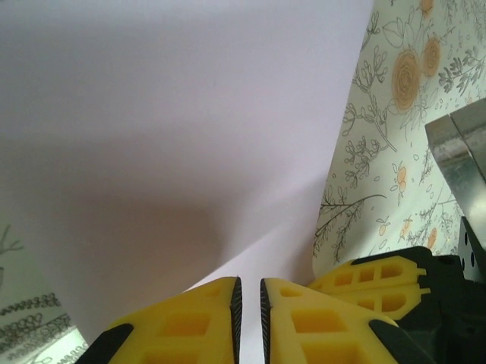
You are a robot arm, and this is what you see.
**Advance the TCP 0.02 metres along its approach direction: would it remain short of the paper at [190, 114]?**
Yep.

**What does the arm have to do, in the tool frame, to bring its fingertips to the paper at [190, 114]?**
Left by 2 centimetres, up by 5 centimetres and forward by 3 centimetres.

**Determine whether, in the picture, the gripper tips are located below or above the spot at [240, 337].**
Above.

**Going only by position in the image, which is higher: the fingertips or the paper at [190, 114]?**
The paper at [190, 114].

